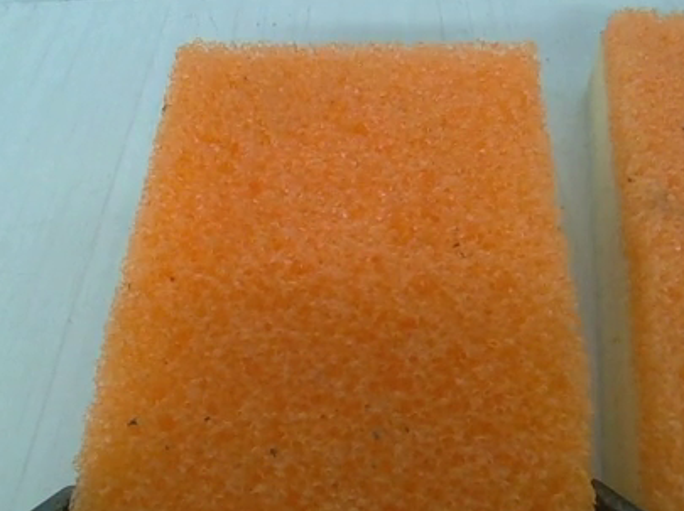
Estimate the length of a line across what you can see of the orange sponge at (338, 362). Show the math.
True span ≈ 6.6 cm
Edges: (102, 363), (585, 362)
Span in pixels = √((585 − 102)² + (363 − 362)²) = 483 px
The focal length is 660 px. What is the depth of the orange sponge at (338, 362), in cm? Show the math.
Distance = focal length × true span ÷ span in pixels = 660 × 6.6 ÷ 483 = 9.0 cm
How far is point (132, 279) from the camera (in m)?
0.099
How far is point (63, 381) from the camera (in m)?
0.118
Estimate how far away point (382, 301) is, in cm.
9.5
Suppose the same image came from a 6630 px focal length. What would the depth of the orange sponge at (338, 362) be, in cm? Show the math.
Distance = focal length × true span ÷ span in pixels = 6630 × 6.6 ÷ 483 = 90.6 cm
